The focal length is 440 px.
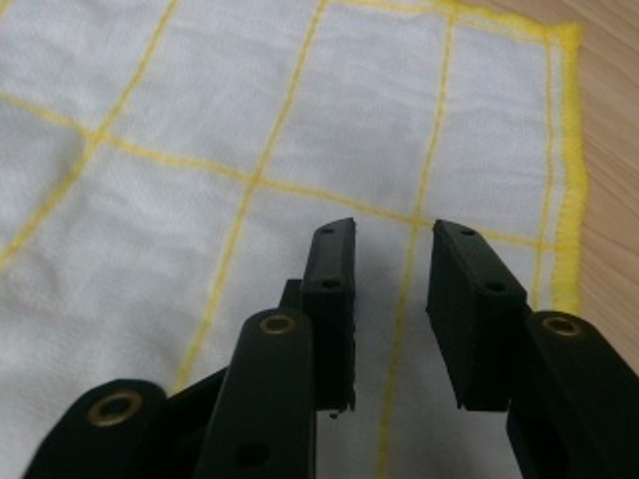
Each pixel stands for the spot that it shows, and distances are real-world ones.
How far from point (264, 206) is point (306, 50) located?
0.060m

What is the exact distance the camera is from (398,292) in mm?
103

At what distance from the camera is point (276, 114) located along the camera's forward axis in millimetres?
135

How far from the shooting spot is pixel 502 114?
0.138 m

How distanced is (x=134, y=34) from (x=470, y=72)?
4.41 inches

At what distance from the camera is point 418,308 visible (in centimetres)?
10.1

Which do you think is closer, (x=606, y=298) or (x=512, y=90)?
(x=606, y=298)

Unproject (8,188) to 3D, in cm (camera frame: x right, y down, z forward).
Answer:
(-8.3, -1.4, 12.2)

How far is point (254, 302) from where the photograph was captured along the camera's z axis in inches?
3.90

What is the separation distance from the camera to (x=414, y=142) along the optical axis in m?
0.132

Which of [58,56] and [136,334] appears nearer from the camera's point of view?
[136,334]

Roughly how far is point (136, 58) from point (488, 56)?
0.117m

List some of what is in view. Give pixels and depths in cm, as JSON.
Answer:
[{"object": "cloth", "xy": [130, 200], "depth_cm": 12.2}]

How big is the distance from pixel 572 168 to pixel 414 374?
0.084 meters

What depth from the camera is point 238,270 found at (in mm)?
105

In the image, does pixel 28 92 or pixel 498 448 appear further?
pixel 28 92

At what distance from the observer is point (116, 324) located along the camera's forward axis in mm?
98

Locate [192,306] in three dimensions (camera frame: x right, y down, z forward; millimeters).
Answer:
(-28, 15, 99)
